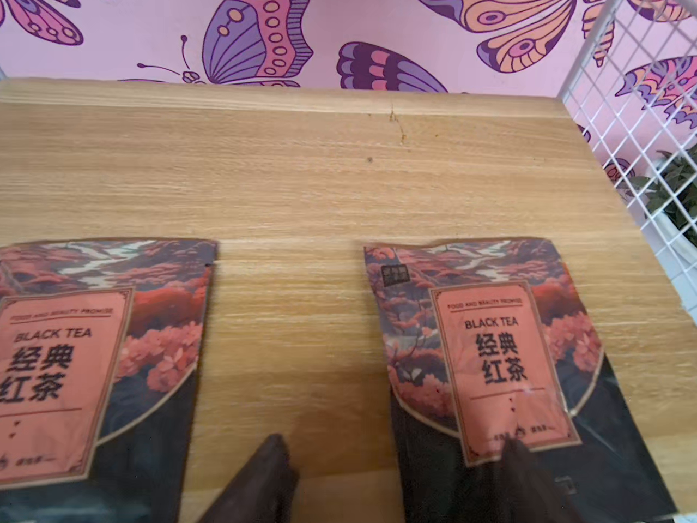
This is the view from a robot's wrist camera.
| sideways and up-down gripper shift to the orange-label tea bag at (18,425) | Left 0.09 meters / up 0.01 meters |
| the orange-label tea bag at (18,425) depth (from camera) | 0.09 meters |
